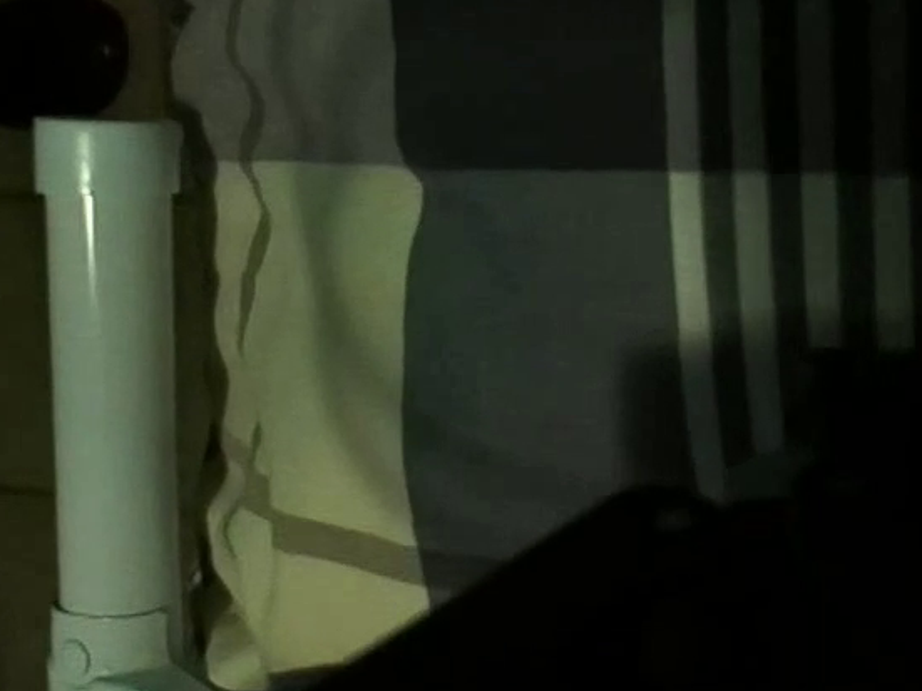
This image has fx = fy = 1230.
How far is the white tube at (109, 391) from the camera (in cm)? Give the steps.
Real span ≈ 12.1 cm
Edges: (107, 122), (111, 616)
Span in the image = sqrt((111 - 107)^2 + (616 - 122)^2) = 494 px
Depth = focal length * real span / span in the image = 1230 * 12.1 / 494 = 30.1 cm
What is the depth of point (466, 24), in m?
0.207
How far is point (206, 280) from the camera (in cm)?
31.3
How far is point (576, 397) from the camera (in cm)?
20.4
